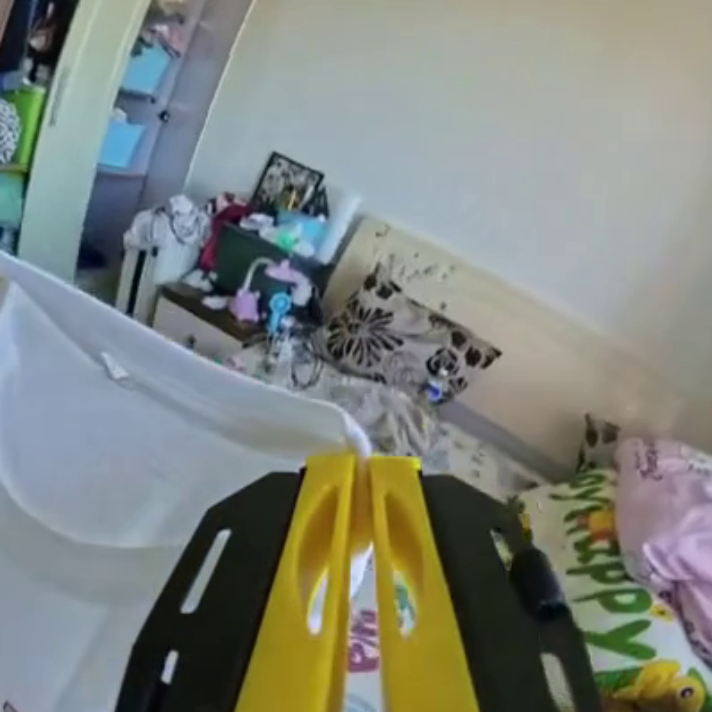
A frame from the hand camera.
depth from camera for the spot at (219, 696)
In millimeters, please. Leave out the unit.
57
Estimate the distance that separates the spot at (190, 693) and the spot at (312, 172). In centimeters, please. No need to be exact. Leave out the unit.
224
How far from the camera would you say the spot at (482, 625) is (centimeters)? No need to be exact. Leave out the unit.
7
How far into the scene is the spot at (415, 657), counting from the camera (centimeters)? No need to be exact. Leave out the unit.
6
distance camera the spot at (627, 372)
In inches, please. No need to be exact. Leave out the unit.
66
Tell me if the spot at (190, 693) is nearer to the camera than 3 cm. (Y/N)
N
